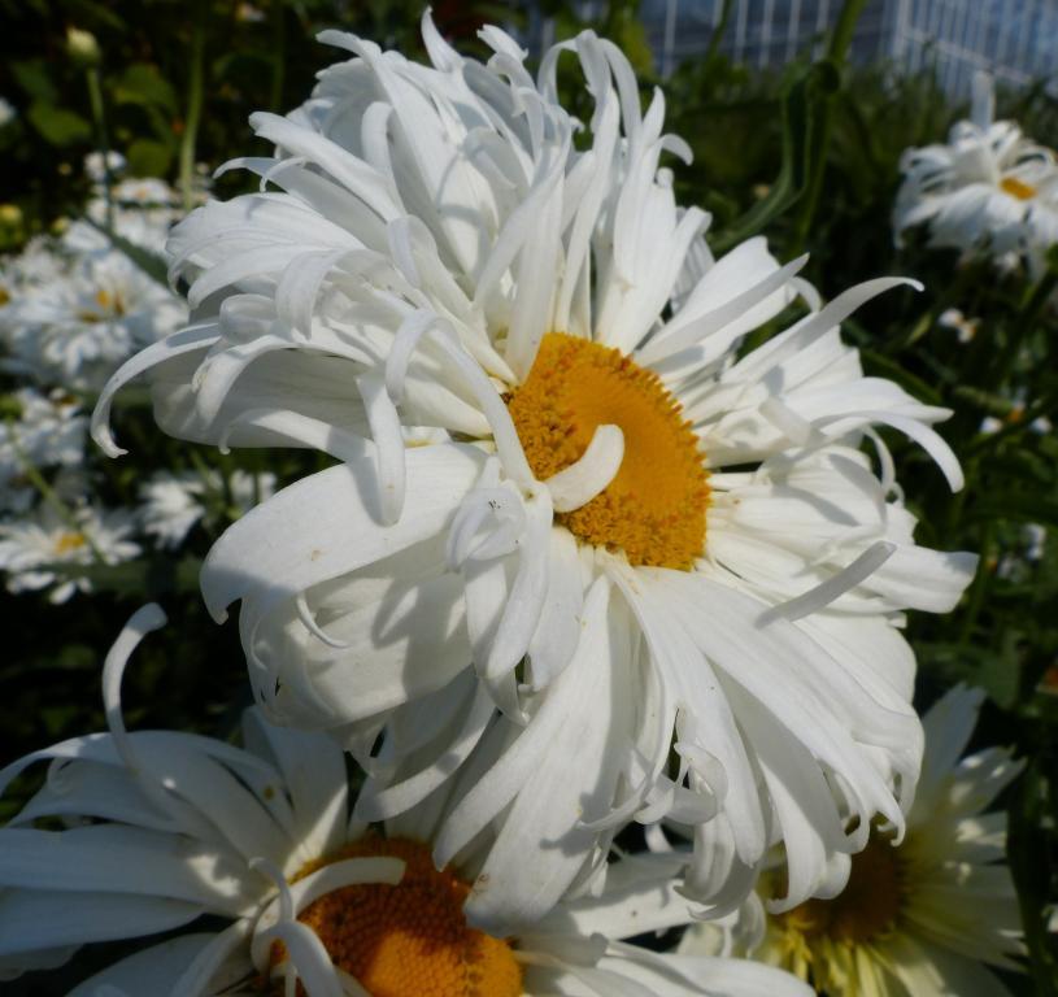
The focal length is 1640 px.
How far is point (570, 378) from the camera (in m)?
0.18
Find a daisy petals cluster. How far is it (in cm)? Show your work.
Pixel: (530, 529)
Edges: (296, 113), (835, 886)
Apparent size = √((835 - 296)² + (886 - 113)²) = 942 px
Real size ≈ 9.3 cm
Depth = focal length × real size / apparent size = 1640 × 9.3 / 942 = 16.2 cm
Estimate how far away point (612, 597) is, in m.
0.17
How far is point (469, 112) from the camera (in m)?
0.18
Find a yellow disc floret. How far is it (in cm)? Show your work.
Pixel: (648, 462)
Edges: (541, 343), (692, 561)
Apparent size = √((692 - 541)² + (561 - 343)²) = 265 px
Real size ≈ 2.8 cm
Depth = focal length × real size / apparent size = 1640 × 2.8 / 265 = 17.3 cm
